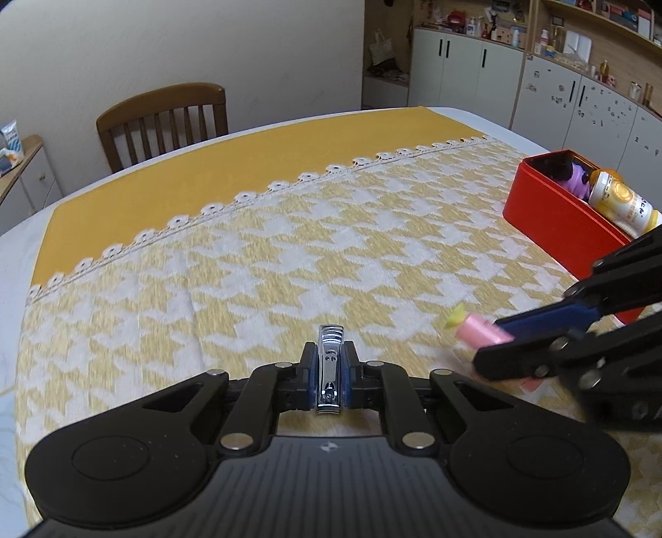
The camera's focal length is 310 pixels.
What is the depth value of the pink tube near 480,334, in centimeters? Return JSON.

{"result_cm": 13.3}

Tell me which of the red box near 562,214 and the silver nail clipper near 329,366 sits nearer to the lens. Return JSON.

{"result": "silver nail clipper"}

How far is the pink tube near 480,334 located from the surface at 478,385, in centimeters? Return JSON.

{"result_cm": 5.5}

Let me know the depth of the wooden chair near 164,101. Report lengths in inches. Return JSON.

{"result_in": 29.2}

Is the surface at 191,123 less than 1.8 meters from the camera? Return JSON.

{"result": true}

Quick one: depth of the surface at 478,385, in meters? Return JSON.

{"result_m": 0.085}

